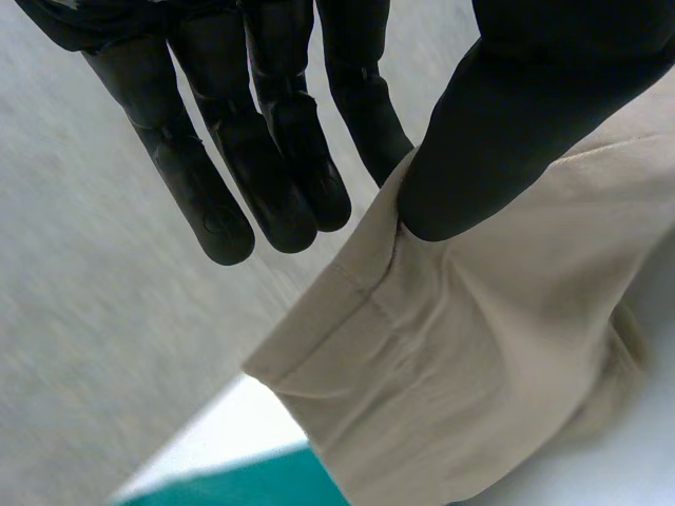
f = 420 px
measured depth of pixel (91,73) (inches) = 22.4
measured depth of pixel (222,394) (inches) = 25.1
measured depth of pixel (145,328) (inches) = 23.4
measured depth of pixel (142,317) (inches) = 23.4
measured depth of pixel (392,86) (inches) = 32.1
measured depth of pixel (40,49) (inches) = 21.3
